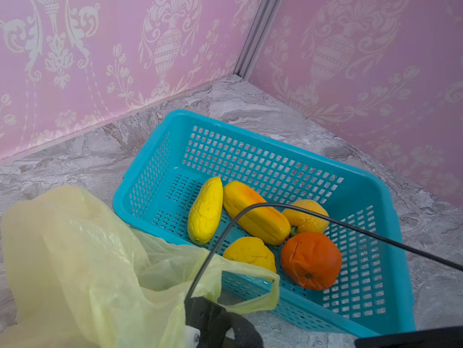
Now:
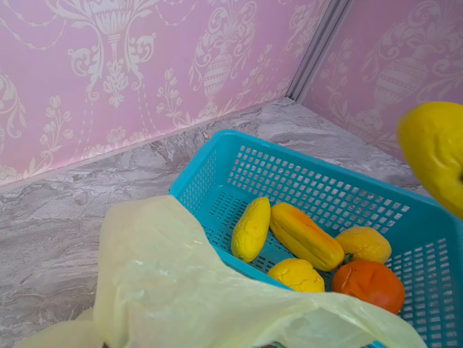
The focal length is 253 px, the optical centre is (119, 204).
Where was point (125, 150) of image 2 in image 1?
[77, 135]
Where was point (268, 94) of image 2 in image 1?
[217, 71]
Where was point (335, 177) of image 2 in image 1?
[280, 153]
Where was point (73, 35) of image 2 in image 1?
[2, 4]
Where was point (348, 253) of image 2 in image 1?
[293, 226]
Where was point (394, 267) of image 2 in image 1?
[331, 235]
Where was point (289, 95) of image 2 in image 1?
[237, 72]
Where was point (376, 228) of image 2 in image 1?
[316, 199]
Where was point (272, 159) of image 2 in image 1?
[224, 138]
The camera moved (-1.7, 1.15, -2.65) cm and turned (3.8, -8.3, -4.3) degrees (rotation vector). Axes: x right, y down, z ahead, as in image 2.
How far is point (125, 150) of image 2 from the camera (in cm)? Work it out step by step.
Same point in image 1: (77, 135)
Lens distortion: small, but non-square pixels can throw off triangulation
Estimated depth: about 62.2 cm
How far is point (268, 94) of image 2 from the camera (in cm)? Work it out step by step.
Same point in image 1: (217, 71)
Lens distortion: small, but non-square pixels can throw off triangulation
Estimated depth: about 75.6 cm
